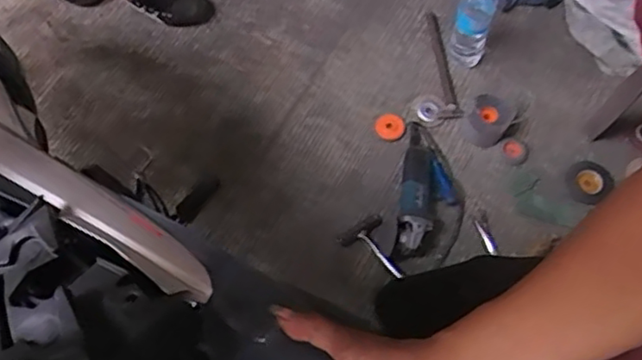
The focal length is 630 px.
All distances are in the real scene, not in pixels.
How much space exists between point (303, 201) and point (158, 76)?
482mm

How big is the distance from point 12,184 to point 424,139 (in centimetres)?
94.7

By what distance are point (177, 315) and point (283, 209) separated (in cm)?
91.0

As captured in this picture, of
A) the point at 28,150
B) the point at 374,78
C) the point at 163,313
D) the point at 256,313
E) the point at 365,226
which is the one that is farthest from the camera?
the point at 374,78

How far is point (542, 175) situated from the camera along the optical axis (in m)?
1.415

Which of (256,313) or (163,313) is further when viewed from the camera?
(256,313)

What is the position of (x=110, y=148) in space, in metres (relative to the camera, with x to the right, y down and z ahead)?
(-0.488, -0.073, 1.463)

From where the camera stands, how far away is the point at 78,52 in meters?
1.593

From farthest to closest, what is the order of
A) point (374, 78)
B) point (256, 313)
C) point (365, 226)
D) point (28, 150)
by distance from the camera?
point (374, 78), point (365, 226), point (28, 150), point (256, 313)

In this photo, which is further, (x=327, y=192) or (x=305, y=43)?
(x=305, y=43)

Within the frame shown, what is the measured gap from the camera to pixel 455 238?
1354 mm

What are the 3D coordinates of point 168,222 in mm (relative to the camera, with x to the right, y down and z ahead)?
(-158, 44, 658)

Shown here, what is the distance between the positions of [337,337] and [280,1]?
1.321 meters

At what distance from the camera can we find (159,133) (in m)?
1.472

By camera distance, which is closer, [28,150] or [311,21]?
[28,150]

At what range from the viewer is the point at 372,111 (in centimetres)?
147.2

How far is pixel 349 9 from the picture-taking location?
156.2 centimetres

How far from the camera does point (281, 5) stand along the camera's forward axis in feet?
5.350

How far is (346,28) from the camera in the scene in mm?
1563

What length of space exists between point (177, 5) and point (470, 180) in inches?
32.94

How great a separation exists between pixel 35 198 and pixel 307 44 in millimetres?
1014

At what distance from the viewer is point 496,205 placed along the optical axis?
1368 millimetres

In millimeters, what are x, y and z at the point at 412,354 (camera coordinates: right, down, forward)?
(62, 117, 424)
